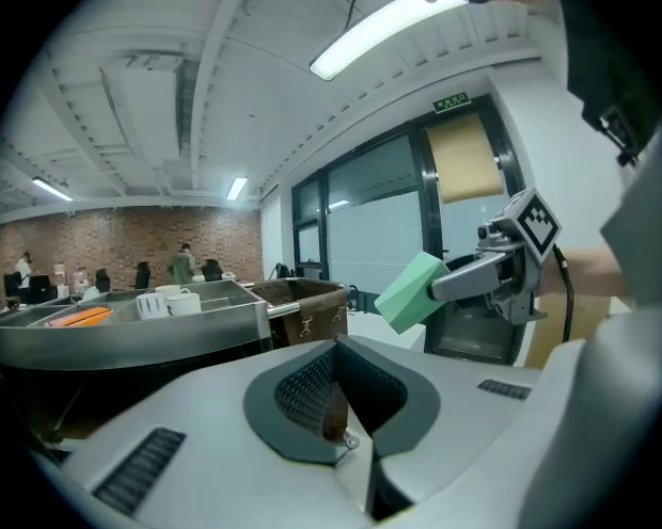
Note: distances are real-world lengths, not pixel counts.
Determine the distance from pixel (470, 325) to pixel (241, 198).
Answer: 4.8 metres
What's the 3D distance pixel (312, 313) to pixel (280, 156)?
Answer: 2.9 metres
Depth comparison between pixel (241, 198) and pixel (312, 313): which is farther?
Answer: Pixel (241, 198)
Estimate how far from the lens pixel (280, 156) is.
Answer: 2.4 metres
